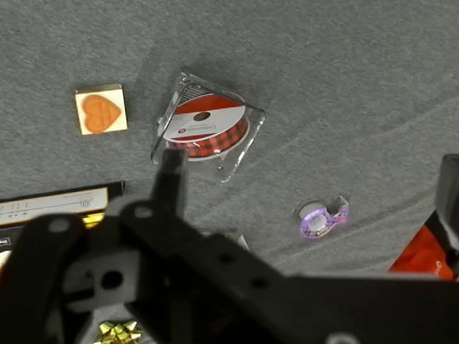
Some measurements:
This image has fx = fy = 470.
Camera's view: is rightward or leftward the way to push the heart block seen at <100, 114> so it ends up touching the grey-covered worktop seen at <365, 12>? rightward
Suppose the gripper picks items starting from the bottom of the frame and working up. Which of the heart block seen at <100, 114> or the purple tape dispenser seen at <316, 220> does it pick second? the heart block
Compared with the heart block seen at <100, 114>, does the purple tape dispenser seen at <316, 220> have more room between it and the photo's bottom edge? no
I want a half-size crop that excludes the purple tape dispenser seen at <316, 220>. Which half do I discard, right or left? right
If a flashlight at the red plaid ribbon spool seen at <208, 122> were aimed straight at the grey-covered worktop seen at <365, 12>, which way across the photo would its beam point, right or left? right
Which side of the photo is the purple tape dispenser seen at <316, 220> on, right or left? right
